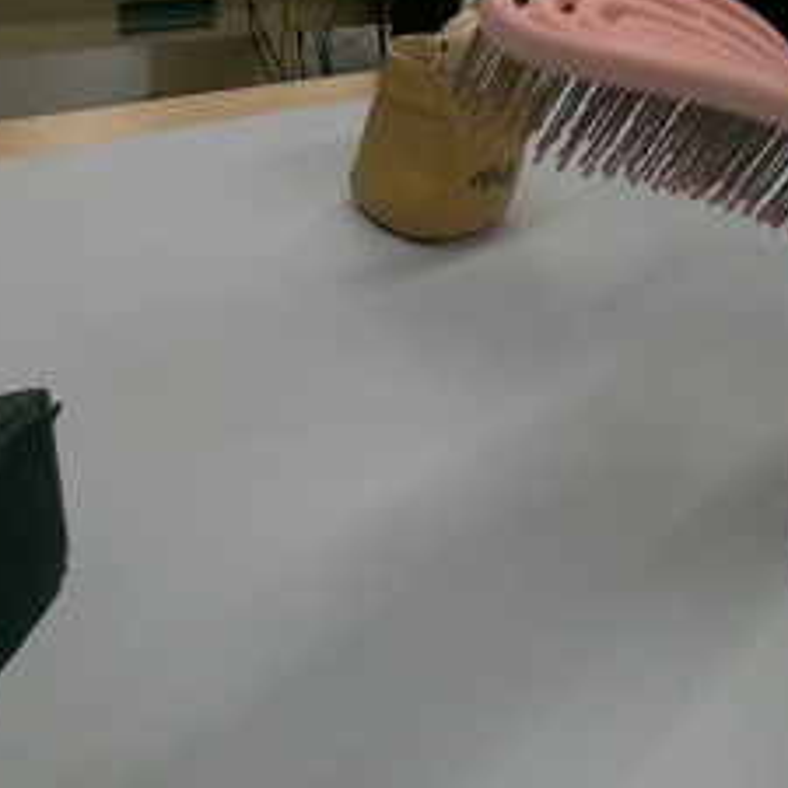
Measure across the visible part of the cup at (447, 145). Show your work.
Actual span ≈ 7.6 cm
Opposite edges: (365, 121), (519, 166)
Span in pixels = √((519 − 365)² + (166 − 121)²) = 160 px
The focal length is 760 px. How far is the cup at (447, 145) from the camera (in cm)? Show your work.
Depth = focal length × actual span ÷ span in pixels = 760 × 7.6 ÷ 160 = 36.1 cm
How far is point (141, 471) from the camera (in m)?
0.228
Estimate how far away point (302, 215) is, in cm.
37.2
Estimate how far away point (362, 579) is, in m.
0.207
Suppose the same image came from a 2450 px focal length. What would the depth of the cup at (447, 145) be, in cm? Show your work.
Depth = focal length × actual span ÷ span in pixels = 2450 × 7.6 ÷ 160 = 116.4 cm
